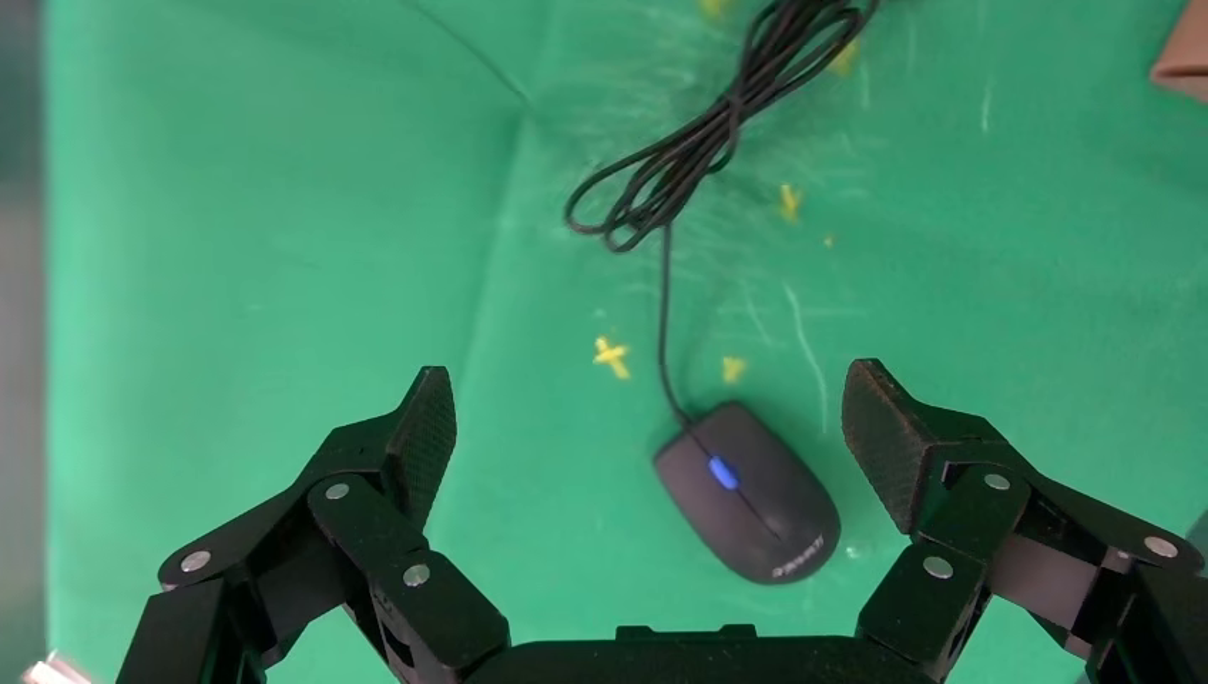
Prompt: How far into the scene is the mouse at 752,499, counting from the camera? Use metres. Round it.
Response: 0.30

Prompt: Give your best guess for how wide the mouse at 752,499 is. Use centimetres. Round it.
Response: 6

